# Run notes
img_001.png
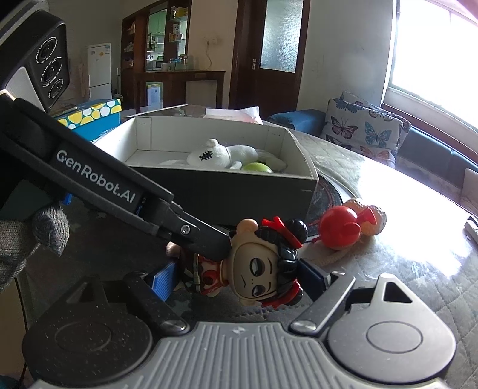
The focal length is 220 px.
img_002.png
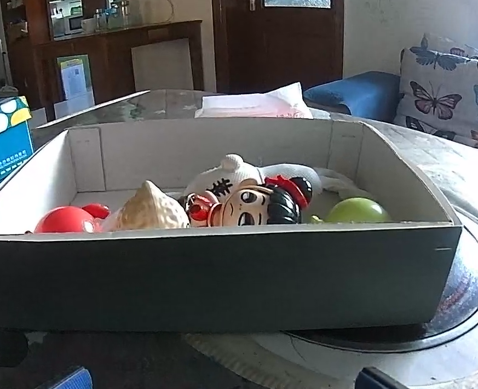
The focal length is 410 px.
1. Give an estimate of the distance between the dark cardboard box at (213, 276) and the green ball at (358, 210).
about 0.104 meters
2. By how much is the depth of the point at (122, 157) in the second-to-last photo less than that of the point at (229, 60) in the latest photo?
2.177 meters
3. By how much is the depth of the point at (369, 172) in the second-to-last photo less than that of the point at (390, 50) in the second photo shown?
1.364 meters
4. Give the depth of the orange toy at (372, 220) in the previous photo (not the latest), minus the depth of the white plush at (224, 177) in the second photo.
-0.085 meters
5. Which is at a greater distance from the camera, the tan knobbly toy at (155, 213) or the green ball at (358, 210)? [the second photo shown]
the green ball
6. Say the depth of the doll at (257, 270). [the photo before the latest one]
about 0.115 meters
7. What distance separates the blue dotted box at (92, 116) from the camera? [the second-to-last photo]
about 0.387 meters
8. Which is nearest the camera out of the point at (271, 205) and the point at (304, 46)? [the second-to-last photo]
the point at (271, 205)
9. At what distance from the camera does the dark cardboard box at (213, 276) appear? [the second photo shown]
about 0.195 meters
